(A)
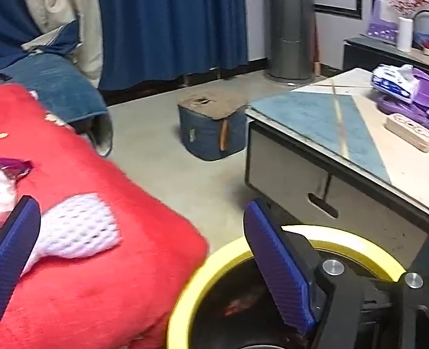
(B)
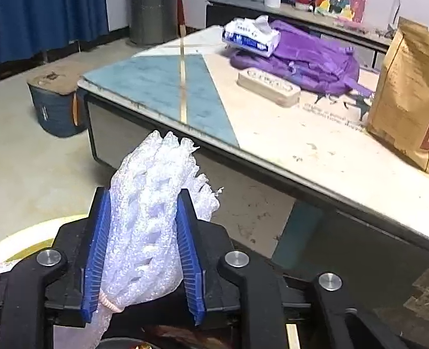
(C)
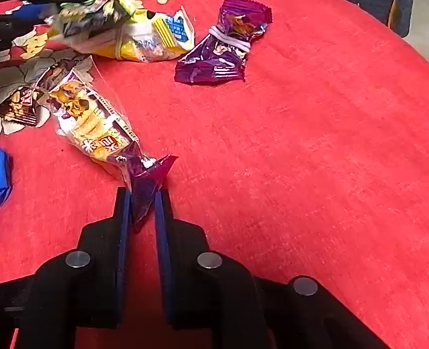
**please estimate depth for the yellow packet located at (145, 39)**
Its depth is about 199 mm.

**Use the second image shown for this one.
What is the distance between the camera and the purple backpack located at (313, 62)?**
791 mm, roughly.

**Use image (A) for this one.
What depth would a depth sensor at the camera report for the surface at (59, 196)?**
It's about 317 mm away.

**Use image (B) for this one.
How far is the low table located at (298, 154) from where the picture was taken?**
Somewhere near 561 mm.

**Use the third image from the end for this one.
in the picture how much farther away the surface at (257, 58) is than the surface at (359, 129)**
Looks like 1668 mm.

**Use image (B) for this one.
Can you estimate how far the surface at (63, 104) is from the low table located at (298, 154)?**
About 976 mm apart.

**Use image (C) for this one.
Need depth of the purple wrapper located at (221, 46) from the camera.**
That's 188 mm.

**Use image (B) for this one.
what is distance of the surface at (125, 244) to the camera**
It's roughly 103 mm from the lens.

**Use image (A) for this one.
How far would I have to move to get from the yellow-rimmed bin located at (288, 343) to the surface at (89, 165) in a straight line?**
I get 445 mm.

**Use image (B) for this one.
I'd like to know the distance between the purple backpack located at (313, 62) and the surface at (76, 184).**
~872 mm

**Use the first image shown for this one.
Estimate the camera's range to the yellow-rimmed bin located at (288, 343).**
488 mm.

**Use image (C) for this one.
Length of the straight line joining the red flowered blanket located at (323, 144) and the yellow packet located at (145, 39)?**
Around 138 mm, point to point.

